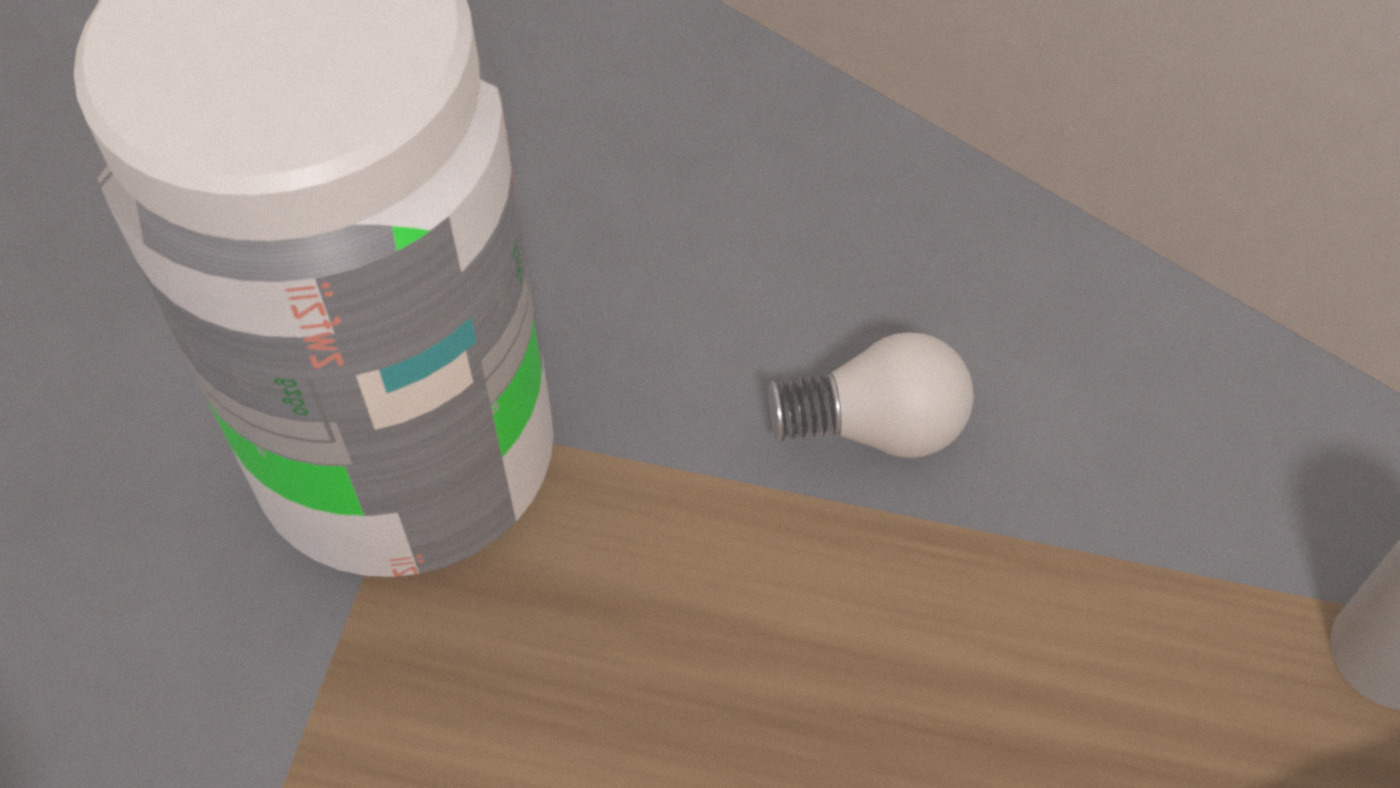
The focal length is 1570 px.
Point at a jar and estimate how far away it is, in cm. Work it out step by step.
Position in the image: (333, 259)
Opposite edges: (158, 303), (524, 244)
Size in the image = √((524 - 158)² + (303 - 244)²) = 371 px
Real size ≈ 6.4 cm
Depth = focal length · real size / size in the image = 1570 · 6.4 / 371 = 27.1 cm
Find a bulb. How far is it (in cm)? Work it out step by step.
Position in the image: (882, 398)
Opposite edges: (769, 395), (972, 395)
Size in the image = 972 - 769 = 203 px
Real size ≈ 4.4 cm
Depth = focal length · real size / size in the image = 1570 · 4.4 / 203 = 34.0 cm
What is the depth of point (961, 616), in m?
0.34
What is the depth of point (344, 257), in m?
0.25
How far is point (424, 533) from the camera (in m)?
0.32
